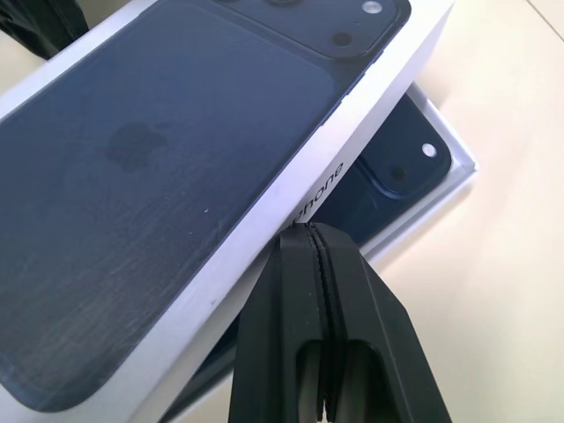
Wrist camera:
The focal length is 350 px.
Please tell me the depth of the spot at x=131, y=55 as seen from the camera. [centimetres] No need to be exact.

10

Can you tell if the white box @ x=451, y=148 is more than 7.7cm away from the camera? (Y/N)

Y

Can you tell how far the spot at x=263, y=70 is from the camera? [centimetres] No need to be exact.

10

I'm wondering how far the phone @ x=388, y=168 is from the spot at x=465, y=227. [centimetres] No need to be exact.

4

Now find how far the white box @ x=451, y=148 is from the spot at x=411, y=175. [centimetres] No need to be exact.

3

